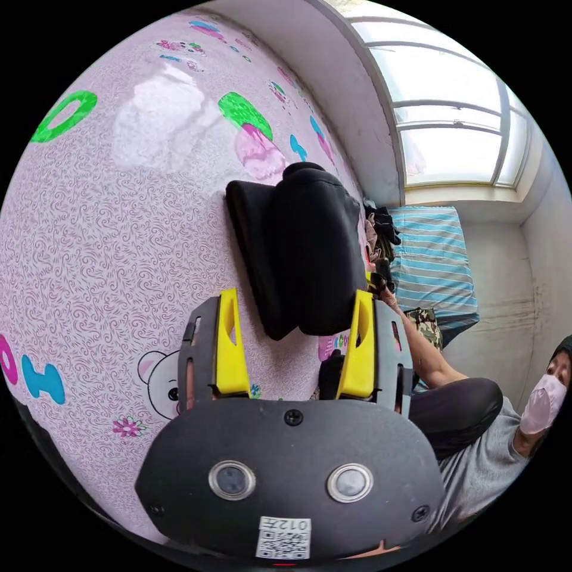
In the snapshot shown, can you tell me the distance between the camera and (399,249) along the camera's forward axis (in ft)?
5.159

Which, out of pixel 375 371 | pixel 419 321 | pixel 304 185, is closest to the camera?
pixel 375 371

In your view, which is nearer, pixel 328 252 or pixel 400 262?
pixel 328 252

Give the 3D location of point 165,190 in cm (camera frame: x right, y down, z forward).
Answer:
(-13.0, -10.6, 13.2)

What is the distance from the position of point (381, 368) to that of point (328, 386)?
1.220ft

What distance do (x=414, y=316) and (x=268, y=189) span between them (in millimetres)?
1734

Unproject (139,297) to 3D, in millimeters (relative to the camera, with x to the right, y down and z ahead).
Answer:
(-133, 7, 115)

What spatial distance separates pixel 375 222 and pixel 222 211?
1.548 metres

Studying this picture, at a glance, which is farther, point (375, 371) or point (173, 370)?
point (173, 370)

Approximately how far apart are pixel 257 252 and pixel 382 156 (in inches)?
70.37

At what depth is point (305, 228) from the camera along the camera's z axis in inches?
7.19

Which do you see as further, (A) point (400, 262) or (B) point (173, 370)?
(A) point (400, 262)

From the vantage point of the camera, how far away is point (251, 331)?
0.229 meters

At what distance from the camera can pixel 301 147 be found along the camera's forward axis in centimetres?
41.9

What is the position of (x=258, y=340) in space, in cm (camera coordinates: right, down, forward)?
(-4.3, 7.4, 23.7)

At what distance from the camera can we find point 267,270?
211 mm

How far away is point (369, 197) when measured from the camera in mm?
1718

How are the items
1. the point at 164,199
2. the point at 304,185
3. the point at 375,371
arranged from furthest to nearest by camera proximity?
the point at 304,185
the point at 164,199
the point at 375,371

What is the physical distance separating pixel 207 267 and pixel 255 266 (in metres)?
0.058

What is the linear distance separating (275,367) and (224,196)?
274mm

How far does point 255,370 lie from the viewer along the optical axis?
0.228 metres

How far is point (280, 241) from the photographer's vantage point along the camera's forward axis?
0.676ft

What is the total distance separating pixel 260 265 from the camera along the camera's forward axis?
20.6 cm
